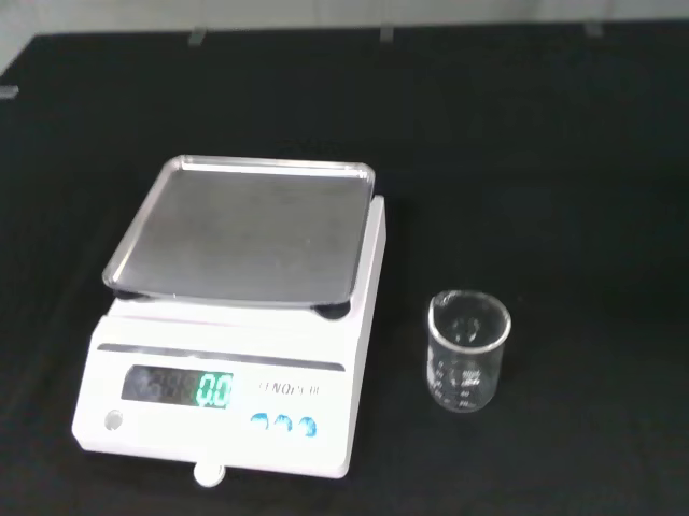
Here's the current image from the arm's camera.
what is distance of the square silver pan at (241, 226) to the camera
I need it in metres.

0.514 metres

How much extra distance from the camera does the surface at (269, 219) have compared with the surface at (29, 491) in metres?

0.071 metres

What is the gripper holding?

Nothing; no gripper is visible.

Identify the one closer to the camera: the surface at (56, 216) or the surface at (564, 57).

the surface at (56, 216)

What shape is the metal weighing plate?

It is roughly square with rounded corners.

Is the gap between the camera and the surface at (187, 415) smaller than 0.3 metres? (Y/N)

N

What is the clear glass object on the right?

It is a small glass beaker.

